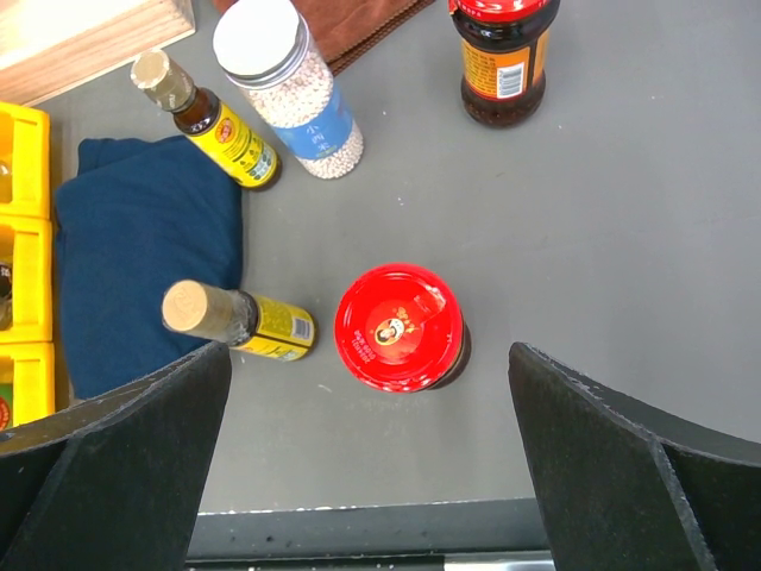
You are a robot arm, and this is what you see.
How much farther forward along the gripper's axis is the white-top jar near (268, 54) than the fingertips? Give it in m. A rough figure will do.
~0.20 meters
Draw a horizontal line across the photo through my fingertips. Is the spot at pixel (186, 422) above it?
no
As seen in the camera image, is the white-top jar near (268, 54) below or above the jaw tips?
above
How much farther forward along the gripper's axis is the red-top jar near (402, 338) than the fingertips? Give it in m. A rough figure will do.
~0.05 meters
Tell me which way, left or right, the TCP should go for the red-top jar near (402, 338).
right
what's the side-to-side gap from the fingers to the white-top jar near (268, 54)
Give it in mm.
62 millimeters to the left
